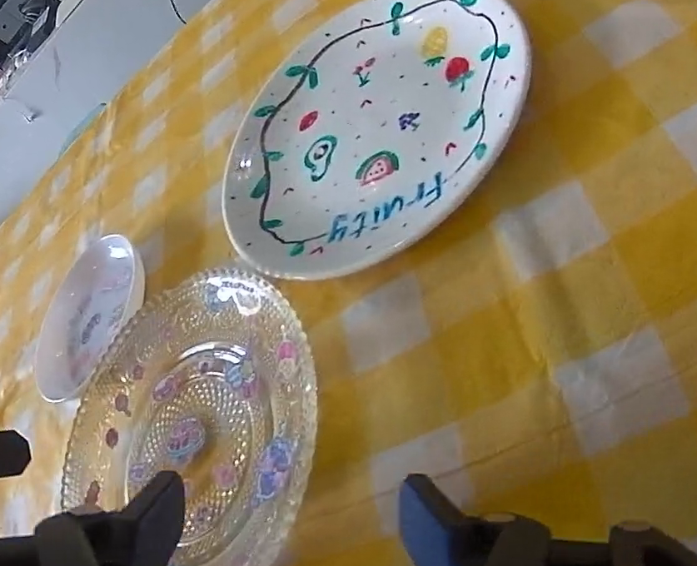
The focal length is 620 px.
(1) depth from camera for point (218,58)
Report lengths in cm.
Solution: 36.9 centimeters
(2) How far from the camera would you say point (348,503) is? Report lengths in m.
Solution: 0.177 meters
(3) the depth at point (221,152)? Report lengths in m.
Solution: 0.313 meters
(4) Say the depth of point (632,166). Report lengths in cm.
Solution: 16.8 centimeters
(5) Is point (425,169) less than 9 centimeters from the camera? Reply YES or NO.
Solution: NO
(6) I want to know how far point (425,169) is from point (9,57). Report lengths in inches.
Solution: 68.3 inches
